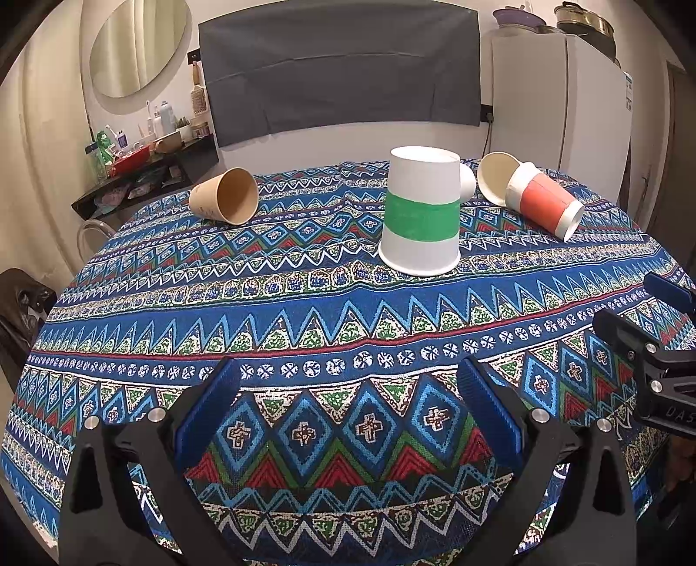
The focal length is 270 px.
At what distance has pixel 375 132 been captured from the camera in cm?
98.2

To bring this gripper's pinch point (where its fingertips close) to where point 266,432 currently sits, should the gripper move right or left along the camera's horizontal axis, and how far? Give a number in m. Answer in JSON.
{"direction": "left", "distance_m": 0.043}

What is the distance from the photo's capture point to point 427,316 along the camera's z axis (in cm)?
17.9

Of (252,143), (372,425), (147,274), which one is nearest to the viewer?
(372,425)

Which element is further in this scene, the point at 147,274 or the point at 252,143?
the point at 252,143

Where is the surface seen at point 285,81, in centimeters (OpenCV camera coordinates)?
(-23.8, -78.3, 79.9)

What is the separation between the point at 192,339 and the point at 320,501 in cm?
14.4

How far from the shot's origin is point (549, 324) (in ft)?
0.525

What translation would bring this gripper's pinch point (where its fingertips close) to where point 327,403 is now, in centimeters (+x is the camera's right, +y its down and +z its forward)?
(-1.0, 3.1, 0.6)

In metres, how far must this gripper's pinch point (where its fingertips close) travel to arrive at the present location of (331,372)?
0.029

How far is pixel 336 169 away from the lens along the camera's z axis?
451mm

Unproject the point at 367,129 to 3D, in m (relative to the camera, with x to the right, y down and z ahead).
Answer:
(0.083, -0.636, 0.971)

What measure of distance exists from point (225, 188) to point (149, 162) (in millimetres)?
734

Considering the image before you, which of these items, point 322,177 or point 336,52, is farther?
point 336,52

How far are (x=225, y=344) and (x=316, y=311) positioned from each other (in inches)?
2.73

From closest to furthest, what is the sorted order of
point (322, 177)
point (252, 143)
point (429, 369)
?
point (429, 369) → point (322, 177) → point (252, 143)

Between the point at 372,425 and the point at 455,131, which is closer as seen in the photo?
the point at 372,425

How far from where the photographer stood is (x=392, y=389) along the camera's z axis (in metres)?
0.140

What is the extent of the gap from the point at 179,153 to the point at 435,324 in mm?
915

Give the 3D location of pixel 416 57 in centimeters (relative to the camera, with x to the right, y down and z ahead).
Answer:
(27.9, -91.0, 76.5)

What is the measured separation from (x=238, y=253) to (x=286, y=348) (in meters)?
0.137

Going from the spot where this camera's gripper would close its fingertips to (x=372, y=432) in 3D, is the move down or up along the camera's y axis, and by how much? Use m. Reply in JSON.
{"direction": "down", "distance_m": 0.041}

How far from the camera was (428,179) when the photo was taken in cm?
16.9

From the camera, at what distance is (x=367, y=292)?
20.1cm

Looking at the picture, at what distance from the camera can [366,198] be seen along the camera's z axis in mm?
335

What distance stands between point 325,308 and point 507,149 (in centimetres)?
119.3

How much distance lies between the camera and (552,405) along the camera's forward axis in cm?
11.4
